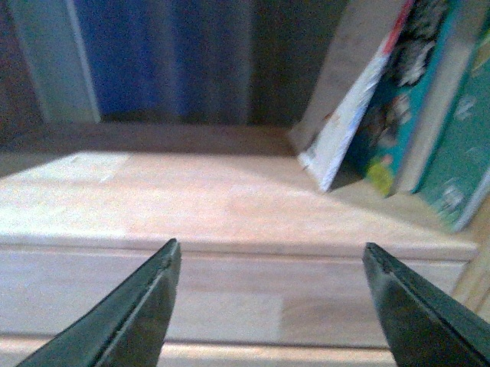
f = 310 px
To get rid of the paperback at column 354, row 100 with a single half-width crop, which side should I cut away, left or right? Right
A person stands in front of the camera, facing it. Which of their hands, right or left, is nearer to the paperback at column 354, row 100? Left
